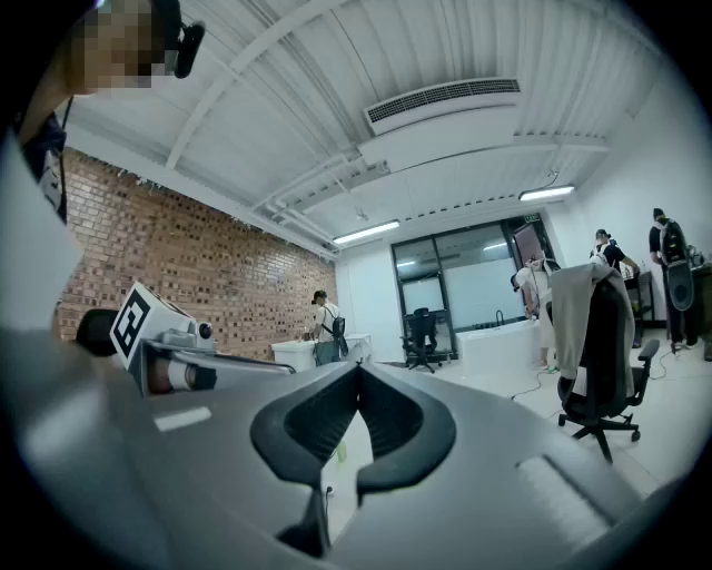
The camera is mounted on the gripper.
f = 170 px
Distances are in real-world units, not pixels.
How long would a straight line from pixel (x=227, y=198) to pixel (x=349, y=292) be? ~2.79 m
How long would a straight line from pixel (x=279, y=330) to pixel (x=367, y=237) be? ~2.51 m
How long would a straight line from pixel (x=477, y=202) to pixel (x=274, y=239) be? ~3.70 m
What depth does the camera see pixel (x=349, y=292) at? ~3.68 m
